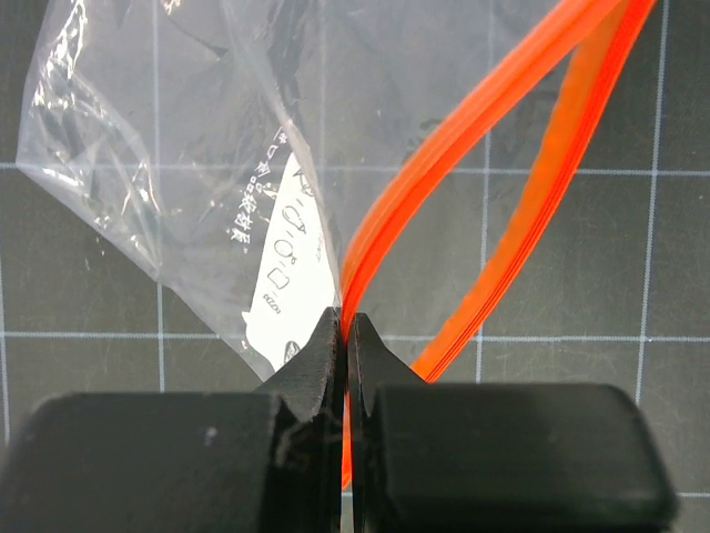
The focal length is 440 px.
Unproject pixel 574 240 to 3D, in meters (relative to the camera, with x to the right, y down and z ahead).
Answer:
(0.140, -0.018, 0.279)

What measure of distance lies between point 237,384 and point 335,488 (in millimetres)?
234

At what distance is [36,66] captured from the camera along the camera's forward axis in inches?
10.46

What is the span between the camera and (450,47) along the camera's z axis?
0.27 meters

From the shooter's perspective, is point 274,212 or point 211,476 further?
point 274,212

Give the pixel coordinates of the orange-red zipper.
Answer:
(477, 121)

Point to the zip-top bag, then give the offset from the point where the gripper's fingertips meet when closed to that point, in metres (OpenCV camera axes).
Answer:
(166, 167), offset (-0.116, -0.082, 0.123)

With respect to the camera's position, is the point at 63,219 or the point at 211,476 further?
the point at 63,219

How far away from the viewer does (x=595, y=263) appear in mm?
281

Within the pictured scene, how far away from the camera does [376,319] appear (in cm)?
28.2

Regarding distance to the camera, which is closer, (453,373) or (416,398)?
(416,398)

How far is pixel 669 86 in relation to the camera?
0.891 feet

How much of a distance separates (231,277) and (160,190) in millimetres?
70

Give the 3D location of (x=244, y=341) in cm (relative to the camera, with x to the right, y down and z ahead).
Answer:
(-7.2, 4.7, 28.2)

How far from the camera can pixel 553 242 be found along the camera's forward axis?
279 millimetres

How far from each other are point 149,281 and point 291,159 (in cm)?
12.0

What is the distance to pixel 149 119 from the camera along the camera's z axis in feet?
0.89

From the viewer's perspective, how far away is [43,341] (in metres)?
0.28

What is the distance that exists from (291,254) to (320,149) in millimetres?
69

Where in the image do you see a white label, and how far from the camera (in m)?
(291, 267), 0.281 m
